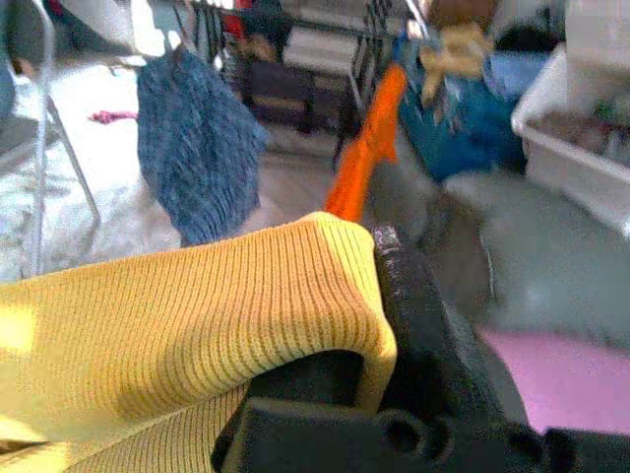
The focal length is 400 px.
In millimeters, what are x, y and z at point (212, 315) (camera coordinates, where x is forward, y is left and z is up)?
(63, 16, -13)

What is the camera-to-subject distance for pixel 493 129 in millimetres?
899

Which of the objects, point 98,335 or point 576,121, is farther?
point 576,121

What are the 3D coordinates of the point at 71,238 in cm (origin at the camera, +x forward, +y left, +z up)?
(123.5, 75.1, -1.8)

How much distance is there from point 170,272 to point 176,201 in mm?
716

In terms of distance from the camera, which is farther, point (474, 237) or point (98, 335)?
point (474, 237)

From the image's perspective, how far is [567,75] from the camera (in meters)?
0.84

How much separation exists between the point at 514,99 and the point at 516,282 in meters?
0.47

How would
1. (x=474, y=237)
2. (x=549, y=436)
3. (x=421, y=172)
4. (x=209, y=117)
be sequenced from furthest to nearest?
(x=421, y=172) > (x=474, y=237) > (x=209, y=117) > (x=549, y=436)

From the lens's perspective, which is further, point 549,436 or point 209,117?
point 209,117

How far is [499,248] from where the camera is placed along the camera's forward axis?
69.6 cm

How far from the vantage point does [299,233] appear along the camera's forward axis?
2.85 inches

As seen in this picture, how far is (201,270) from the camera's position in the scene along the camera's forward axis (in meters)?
0.07

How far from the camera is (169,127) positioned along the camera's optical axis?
682mm

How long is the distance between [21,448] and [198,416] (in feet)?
0.14

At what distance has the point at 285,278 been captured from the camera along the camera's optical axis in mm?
65

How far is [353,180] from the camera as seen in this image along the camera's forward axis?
711 mm

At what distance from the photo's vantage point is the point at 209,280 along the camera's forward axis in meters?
0.07

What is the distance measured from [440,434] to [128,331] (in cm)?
5.4

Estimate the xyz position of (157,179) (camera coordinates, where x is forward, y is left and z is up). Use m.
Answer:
(0.742, 0.292, 0.099)

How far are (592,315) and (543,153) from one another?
0.39 metres

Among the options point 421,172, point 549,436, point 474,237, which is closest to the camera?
point 549,436
